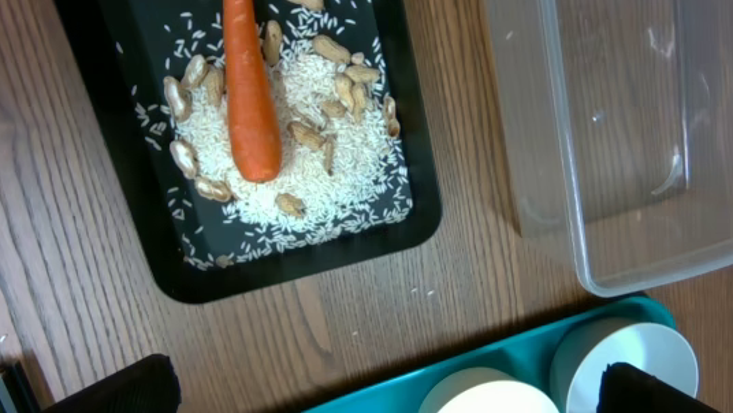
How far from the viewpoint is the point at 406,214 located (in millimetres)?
330

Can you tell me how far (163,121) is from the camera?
0.295 meters

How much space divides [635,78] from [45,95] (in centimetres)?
41.9

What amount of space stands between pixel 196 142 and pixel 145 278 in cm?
10.1

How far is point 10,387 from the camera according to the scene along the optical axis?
0.965ft

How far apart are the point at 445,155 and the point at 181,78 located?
0.186 m

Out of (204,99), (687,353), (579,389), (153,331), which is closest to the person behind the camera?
(204,99)

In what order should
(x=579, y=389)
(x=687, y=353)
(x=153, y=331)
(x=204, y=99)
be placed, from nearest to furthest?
(x=204, y=99), (x=153, y=331), (x=687, y=353), (x=579, y=389)

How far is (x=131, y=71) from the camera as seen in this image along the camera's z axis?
28.8 cm

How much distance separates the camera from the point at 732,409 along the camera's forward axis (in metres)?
0.419

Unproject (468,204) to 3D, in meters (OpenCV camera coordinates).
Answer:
(0.079, -0.001, 0.340)

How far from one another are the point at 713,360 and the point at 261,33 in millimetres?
494

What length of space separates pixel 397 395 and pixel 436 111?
8.86 inches

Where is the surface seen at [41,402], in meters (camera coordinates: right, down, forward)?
(-0.225, 0.136, 0.313)

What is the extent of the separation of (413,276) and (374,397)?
0.335 feet

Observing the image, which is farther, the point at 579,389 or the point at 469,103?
the point at 579,389

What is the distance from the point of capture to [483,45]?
1.058ft

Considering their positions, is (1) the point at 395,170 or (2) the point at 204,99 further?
(1) the point at 395,170

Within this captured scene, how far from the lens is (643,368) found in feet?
1.235

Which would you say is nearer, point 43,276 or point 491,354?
point 43,276

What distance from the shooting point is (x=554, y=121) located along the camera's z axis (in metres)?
0.238

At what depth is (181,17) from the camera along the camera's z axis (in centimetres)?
28.8

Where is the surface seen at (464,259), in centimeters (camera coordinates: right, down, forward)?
(7.8, 4.2, 34.7)
